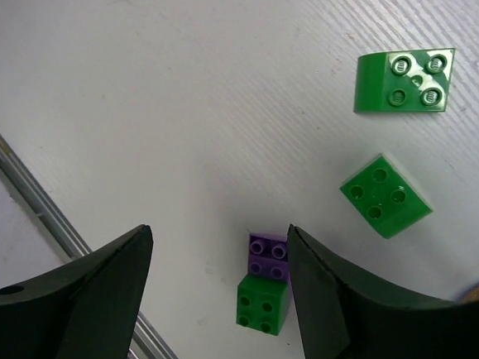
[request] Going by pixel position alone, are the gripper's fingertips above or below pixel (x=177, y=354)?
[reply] above
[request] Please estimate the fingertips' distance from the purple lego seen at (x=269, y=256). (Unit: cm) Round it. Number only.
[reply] 9
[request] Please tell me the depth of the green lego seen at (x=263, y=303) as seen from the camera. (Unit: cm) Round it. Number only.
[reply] 22
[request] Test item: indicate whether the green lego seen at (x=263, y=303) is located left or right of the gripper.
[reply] right
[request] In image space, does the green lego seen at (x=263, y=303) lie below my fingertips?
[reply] yes
